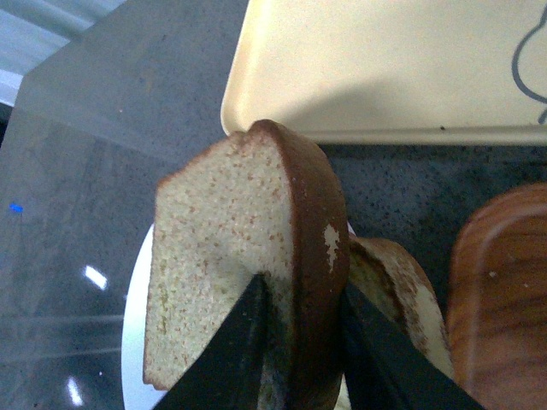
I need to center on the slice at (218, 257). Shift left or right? left
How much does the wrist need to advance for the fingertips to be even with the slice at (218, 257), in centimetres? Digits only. 1.4
